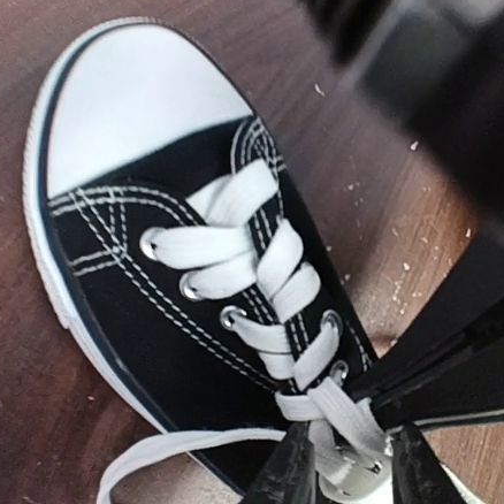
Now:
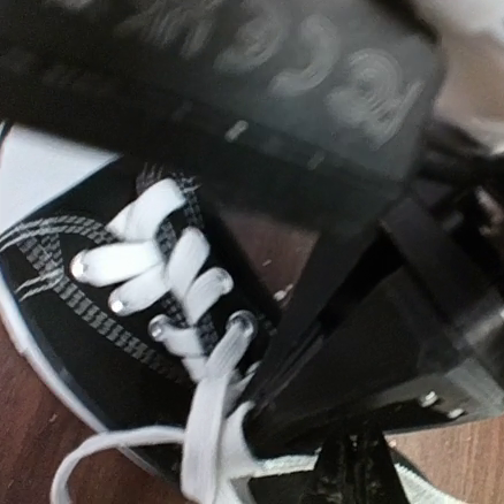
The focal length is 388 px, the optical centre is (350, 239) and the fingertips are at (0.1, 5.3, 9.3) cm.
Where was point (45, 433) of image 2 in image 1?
[82, 412]
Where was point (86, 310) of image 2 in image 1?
[154, 290]
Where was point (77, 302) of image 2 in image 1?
[143, 281]
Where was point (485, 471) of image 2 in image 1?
[489, 474]
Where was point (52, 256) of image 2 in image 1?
[116, 228]
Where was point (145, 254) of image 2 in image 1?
[232, 241]
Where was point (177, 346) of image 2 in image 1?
[254, 340]
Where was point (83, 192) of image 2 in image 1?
[163, 160]
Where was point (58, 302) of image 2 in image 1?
[119, 281]
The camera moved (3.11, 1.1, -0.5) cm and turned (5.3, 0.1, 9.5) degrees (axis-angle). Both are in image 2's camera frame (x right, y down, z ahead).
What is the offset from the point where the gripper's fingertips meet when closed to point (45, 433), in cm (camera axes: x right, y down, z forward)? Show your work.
In image 1: (82, 412)
Lens distortion: too large to triangulate
Depth by eye ≈ 9.7 cm
Right of the camera ≈ -10.9 cm
Down from the camera ≈ 6.9 cm
From the fingertips = (right, down, depth) - fingertips = (-10.9, 6.9, 9.7) - (0.1, 5.3, 9.3) = (-11.0, 1.6, 0.4) cm
Would closing now pinch that exact spot? no
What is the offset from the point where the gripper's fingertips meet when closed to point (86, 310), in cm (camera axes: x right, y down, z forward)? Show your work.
In image 1: (154, 290)
Lens distortion: too large to triangulate
Depth by eye ≈ 10.1 cm
Right of the camera ≈ -8.2 cm
Down from the camera ≈ 2.2 cm
From the fingertips = (right, down, depth) - fingertips = (-8.2, 2.2, 10.1) - (0.1, 5.3, 9.3) = (-8.3, -3.1, 0.8) cm
Would closing now pinch that exact spot? no
